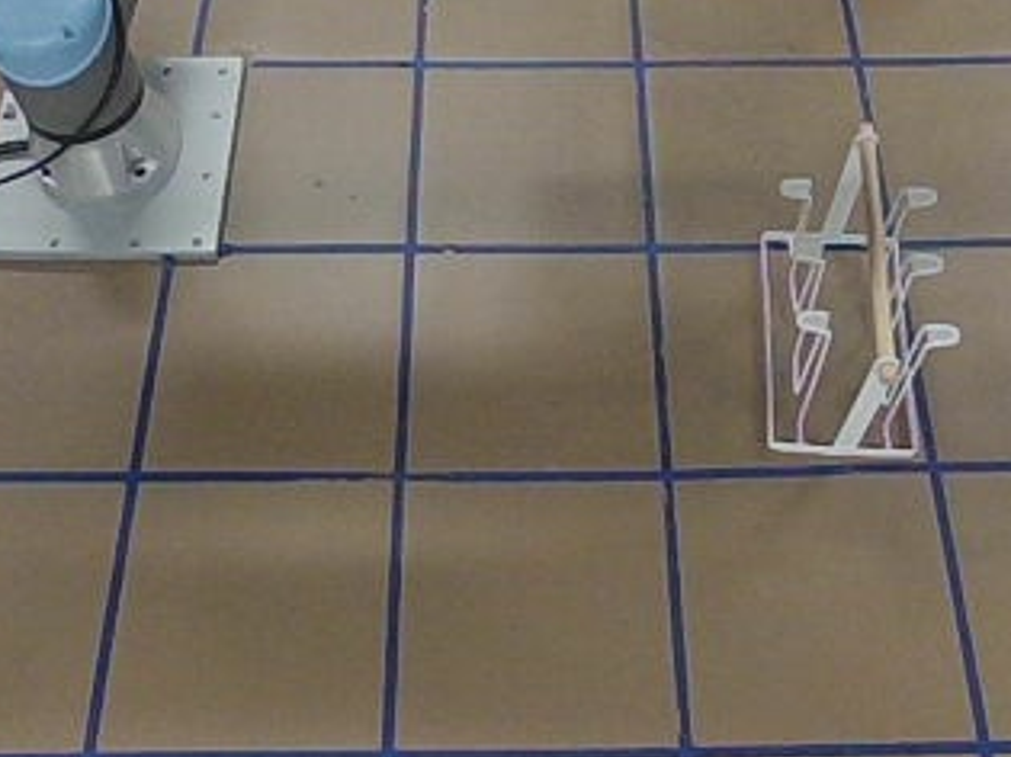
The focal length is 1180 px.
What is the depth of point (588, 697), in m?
0.97
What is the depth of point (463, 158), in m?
1.24
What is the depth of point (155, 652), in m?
0.98
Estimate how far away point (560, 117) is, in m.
1.26
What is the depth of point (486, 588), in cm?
101.1
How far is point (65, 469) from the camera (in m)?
1.06
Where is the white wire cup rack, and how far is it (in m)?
(842, 351), 1.118 m
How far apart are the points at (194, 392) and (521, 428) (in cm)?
30.9
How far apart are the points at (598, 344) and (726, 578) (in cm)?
24.7
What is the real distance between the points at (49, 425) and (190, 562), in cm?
19.5
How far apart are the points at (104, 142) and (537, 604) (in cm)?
59.8
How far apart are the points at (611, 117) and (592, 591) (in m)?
0.51
